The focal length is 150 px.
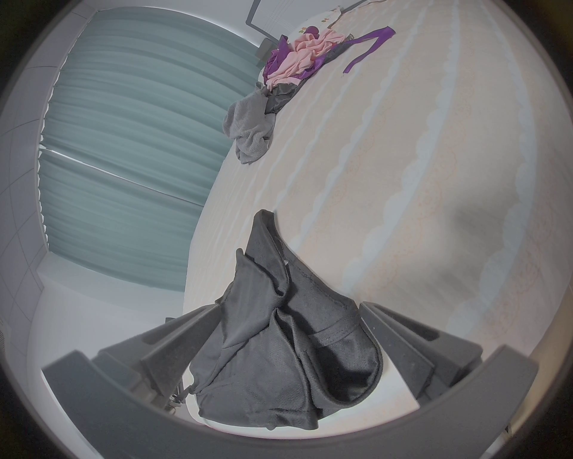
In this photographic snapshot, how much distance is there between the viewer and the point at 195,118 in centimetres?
109.0

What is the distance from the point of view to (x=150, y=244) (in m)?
1.567

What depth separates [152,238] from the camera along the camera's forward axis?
1.538 m

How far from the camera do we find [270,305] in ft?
0.482

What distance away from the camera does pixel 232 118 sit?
0.361 metres

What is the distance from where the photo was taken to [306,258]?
0.154 metres

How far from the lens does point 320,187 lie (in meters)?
0.166

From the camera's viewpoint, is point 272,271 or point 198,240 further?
point 198,240

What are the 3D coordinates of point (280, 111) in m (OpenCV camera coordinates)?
(-0.015, -0.341, 0.378)

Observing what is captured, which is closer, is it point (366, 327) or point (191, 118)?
point (366, 327)

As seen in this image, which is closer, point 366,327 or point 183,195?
point 366,327

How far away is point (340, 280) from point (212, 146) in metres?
1.643

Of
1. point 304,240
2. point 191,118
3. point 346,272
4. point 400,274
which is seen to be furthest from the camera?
point 191,118

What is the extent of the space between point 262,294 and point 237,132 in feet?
1.198

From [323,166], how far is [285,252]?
4.33 inches

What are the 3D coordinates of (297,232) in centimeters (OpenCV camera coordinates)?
(1.3, 0.3, 17.7)

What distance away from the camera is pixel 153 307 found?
166.4cm

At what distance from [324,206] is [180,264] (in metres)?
2.393

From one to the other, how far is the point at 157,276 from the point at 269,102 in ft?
8.533

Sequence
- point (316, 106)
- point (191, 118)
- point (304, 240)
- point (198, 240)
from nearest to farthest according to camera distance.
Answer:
point (304, 240) < point (316, 106) < point (198, 240) < point (191, 118)

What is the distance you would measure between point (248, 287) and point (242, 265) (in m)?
0.041

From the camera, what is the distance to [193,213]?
1601 mm

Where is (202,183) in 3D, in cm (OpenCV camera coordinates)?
(-87.3, -48.2, 146.4)
